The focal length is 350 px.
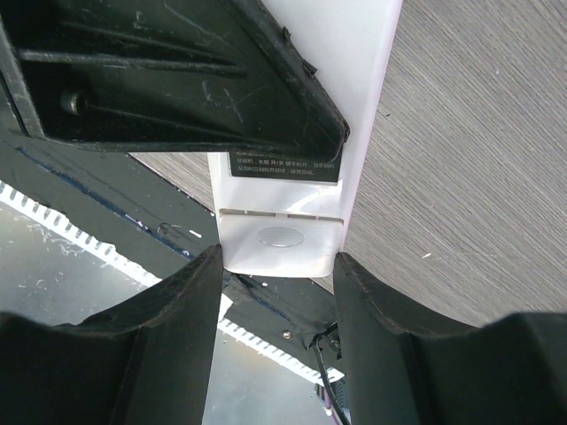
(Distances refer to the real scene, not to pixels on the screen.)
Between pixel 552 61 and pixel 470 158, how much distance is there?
79mm

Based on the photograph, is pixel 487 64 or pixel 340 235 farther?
pixel 487 64

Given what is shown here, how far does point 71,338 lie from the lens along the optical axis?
0.106ft

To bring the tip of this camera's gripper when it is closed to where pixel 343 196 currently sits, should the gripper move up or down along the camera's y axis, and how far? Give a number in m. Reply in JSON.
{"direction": "up", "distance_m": 0.024}

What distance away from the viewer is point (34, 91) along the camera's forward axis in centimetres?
7.8

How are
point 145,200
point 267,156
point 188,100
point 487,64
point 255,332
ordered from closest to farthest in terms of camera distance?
point 188,100 < point 267,156 < point 487,64 < point 145,200 < point 255,332

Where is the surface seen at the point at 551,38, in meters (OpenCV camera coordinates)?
(0.175, -0.114, 0.226)

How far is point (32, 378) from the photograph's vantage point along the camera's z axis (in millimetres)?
30

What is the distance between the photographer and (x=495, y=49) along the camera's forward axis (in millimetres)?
231

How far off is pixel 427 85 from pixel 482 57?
0.125 ft

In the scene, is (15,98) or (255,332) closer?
(15,98)

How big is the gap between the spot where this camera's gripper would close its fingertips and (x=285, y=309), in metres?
0.24

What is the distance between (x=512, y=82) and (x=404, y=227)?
137mm

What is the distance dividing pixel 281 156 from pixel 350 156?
0.077 ft

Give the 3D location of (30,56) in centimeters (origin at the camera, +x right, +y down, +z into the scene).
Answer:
(-5.4, -3.3, 7.3)

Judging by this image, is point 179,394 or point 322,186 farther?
point 322,186

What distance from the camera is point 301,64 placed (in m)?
0.09

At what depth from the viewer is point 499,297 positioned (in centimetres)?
34.4

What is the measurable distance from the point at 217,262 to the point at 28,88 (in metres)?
0.07

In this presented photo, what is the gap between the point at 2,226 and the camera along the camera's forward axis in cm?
34.6

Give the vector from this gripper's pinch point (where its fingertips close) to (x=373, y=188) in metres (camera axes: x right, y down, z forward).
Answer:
(0.077, -0.038, 0.143)

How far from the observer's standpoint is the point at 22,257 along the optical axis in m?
0.37

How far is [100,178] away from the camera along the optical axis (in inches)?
12.17

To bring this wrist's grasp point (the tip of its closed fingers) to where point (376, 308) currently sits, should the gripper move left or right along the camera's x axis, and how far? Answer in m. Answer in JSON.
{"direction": "right", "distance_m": 0.024}

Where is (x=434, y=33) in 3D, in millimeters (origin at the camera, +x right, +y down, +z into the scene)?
(100, -119, 229)

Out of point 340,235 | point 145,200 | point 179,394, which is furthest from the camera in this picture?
point 145,200

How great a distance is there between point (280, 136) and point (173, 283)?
2.00 inches
